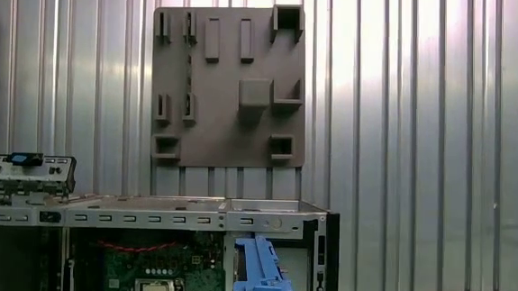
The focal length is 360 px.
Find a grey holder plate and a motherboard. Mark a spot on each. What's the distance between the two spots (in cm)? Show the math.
Grey holder plate: pixel (229, 63), depth: about 47.7 cm
Motherboard: pixel (121, 290), depth: about 46.6 cm
Gap in the image plane: about 33.3 cm
Depth gap = 47.7 - 46.6 = 1.1 cm
Total distance = sqrt(gap in the image plane^2 + depth gap^2) = sqrt(33.3^2 + 1.1^2) = 33.3 cm
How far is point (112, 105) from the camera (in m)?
0.489
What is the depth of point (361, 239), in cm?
49.0
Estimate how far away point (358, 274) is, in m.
0.489
